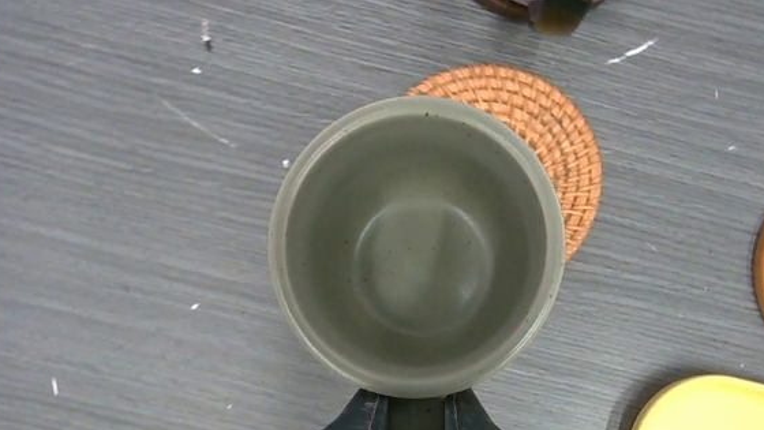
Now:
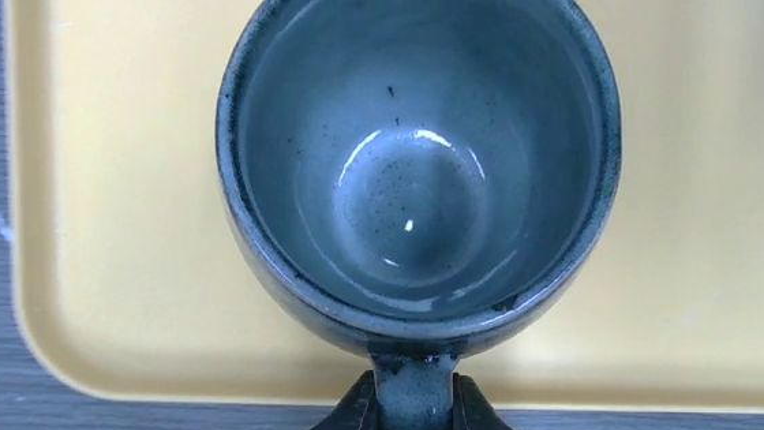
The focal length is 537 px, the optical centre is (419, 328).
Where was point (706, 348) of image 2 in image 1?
out of view
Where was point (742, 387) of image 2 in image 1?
out of view
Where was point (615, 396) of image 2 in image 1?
out of view
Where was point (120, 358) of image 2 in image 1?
out of view
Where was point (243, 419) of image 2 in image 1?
out of view
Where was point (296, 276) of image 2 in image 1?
moved
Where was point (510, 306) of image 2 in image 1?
moved
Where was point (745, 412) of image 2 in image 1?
out of view
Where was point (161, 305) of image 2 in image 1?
out of view
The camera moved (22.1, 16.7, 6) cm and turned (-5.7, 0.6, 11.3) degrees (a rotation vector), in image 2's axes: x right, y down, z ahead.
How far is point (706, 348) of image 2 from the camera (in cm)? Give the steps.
Match in image 1: out of view, so can't triangulate
Depth ≈ 20.0 cm
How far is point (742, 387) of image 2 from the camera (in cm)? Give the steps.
Match in image 1: out of view, so can't triangulate
Depth ≈ 20.0 cm
